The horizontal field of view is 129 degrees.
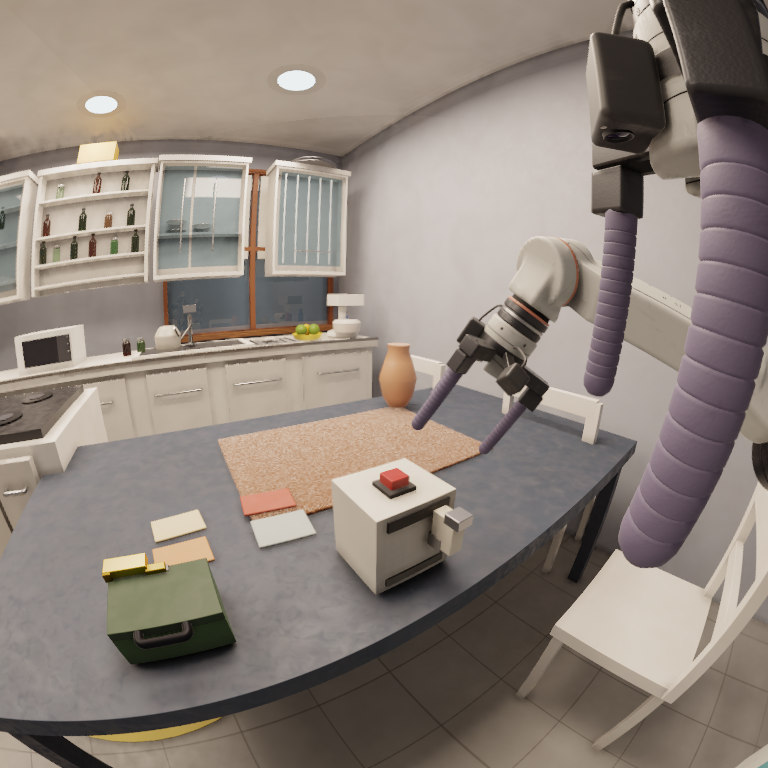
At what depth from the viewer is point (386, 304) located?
300.6cm

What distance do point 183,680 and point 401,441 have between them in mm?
1034

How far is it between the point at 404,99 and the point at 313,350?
7.234 feet

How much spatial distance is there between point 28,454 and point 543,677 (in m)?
2.060

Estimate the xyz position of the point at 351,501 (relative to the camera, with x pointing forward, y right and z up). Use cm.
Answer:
(57.7, -5.7, -20.7)

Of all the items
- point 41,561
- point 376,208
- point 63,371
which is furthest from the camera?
point 376,208

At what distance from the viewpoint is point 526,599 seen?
1.288 m

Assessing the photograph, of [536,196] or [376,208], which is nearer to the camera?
[536,196]

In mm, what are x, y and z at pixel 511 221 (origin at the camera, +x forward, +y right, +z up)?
(1818, 774, 986)

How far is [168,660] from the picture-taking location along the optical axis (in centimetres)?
34.6

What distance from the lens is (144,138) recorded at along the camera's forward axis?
2.081m

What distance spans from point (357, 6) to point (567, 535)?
325.9 cm

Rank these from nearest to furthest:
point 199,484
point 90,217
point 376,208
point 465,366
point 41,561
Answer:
point 465,366, point 41,561, point 199,484, point 90,217, point 376,208

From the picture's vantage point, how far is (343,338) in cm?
286.5

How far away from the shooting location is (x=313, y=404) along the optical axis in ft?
8.847

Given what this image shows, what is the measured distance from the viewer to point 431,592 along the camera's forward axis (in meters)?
0.569

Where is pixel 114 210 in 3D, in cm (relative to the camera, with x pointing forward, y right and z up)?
(189.2, -216.3, 139.2)

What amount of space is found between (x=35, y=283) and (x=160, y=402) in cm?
152.9

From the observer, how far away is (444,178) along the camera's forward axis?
86.09 inches

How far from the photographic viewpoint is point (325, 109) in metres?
2.230

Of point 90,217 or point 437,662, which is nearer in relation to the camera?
point 437,662

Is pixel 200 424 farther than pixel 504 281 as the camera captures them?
Yes

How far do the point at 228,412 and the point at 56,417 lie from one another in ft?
4.588
